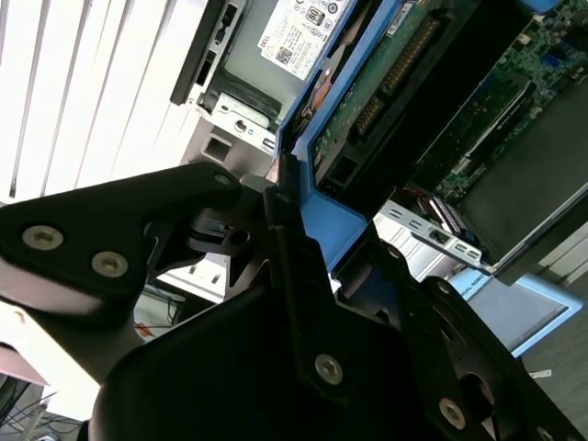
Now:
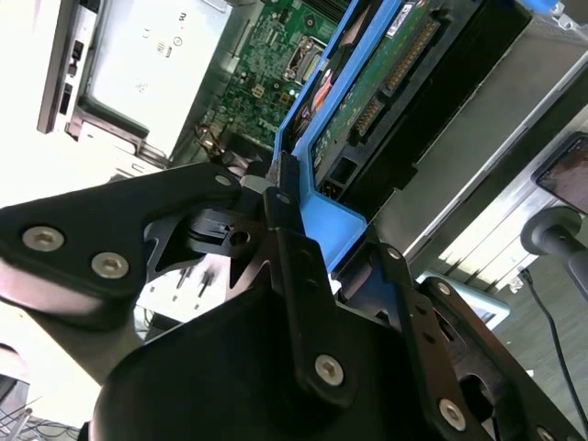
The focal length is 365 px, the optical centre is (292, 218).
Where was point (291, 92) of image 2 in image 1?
hidden
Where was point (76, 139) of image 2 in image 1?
[210, 111]
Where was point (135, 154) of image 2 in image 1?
[268, 129]
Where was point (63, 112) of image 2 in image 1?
[200, 82]
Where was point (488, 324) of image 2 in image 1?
[559, 318]
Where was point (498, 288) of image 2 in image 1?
[569, 280]
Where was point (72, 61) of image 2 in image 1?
[221, 26]
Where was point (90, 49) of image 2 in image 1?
[241, 15]
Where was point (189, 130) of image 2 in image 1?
hidden
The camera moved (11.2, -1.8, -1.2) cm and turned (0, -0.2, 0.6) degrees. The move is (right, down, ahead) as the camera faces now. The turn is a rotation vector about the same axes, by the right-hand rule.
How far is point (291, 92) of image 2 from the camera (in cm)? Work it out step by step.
Same point in image 1: hidden, so can't triangulate
Depth ≈ 41.3 cm
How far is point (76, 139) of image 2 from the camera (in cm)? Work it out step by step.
Same point in image 1: (210, 111)
Lens distortion: small
Without the rotation = (210, 111) rotated by (0, 0.2, -0.6) degrees = (210, 112)
Shift in x = 210 - 76 = 134 px
Pixels from centre = 210 - 292 = -82 px
Depth = (focal length · move right - pixels from centre · move ahead) / shift = (365 · 11.2 - (-82) · (-1.2)) / 134 = (4088 - 98.4) / 134 = 3989.6 / 134 = 29.8 cm
